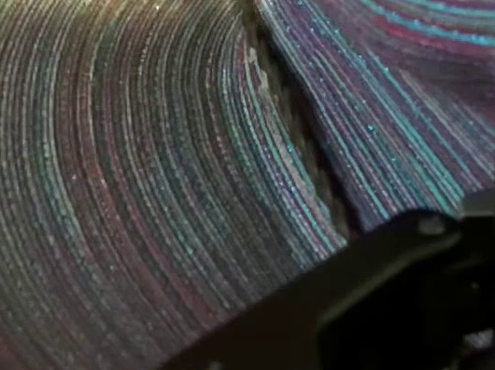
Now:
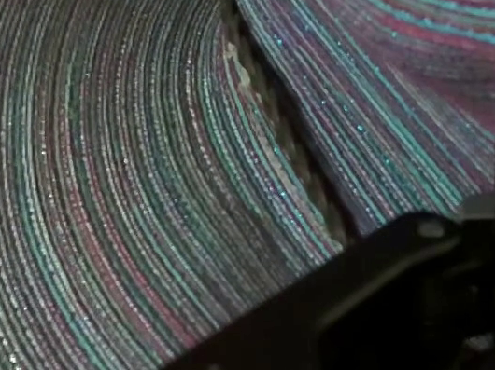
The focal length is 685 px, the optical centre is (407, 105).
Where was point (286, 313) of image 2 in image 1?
on the gripper
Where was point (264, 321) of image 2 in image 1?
on the gripper
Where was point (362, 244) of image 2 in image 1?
on the gripper
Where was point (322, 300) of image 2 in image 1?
on the gripper
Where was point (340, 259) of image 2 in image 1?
on the gripper
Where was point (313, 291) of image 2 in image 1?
on the gripper
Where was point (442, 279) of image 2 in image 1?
on the gripper
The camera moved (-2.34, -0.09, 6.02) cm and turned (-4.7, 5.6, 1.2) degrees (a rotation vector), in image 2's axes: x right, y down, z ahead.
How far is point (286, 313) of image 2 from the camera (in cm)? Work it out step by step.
Match in image 1: it moves with the camera, so can't triangulate
Depth ≈ 9.9 cm
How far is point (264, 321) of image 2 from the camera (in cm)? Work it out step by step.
Match in image 1: it moves with the camera, so can't triangulate
Depth ≈ 9.7 cm
